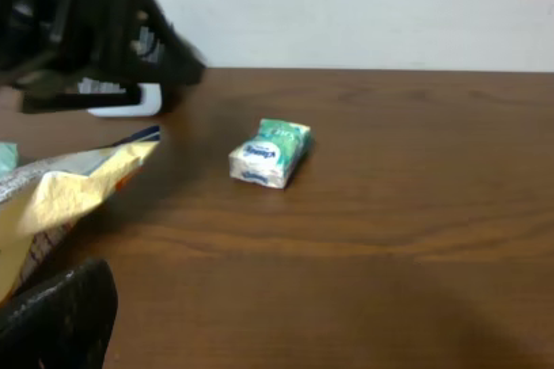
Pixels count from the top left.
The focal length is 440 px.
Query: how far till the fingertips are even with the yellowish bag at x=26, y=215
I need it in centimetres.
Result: Looks like 14.2 cm.
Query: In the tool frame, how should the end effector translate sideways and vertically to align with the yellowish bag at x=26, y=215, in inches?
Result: The gripper should go 7.2 in to the left and 3.0 in down.
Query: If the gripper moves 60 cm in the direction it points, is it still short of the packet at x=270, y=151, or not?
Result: no
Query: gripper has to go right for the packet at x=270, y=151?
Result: no
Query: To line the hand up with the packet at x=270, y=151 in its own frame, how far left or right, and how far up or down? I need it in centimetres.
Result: To line the gripper up with the packet at x=270, y=151 in its own frame, it should move 5.5 cm to the left and 9.2 cm down.
